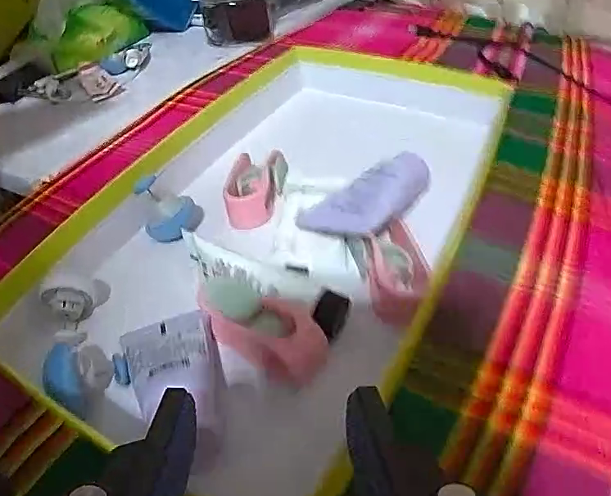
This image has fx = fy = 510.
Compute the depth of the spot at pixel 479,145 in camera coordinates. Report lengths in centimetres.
I'd estimate 29.0 cm.
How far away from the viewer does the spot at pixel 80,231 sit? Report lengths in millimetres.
Approximately 212 mm.
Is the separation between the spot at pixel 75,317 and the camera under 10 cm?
nope
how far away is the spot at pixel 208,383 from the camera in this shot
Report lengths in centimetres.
15.8 cm.
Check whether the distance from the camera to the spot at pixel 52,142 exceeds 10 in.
yep
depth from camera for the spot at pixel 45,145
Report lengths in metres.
Close to 0.344 m.
